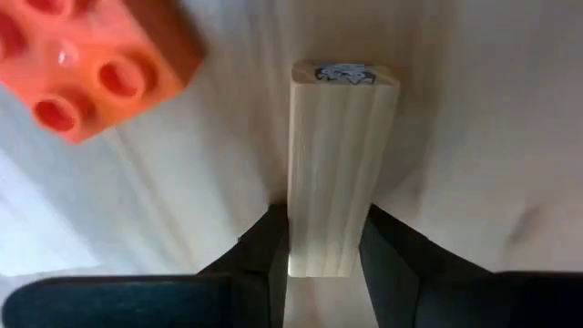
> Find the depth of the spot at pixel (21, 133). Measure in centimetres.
8.7 centimetres
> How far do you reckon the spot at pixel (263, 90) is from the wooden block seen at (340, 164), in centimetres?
3.1 centimetres
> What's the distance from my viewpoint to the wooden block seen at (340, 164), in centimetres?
7.8 centimetres
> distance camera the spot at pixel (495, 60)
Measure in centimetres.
8.7 centimetres
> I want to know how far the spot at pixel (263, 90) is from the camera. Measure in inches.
3.4 inches
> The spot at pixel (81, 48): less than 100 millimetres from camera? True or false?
True
